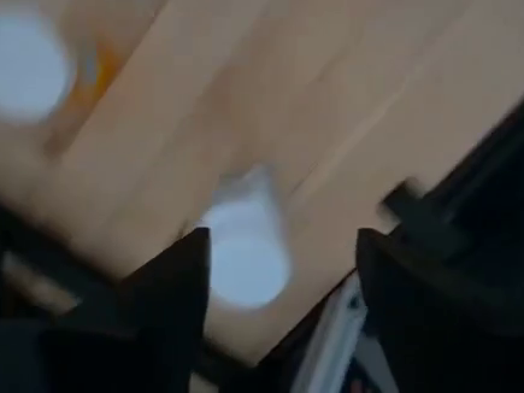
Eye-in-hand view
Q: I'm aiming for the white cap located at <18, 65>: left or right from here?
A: left
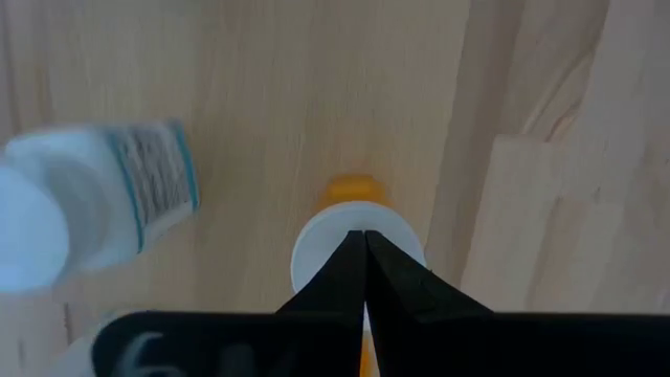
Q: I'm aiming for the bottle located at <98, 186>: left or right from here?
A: left
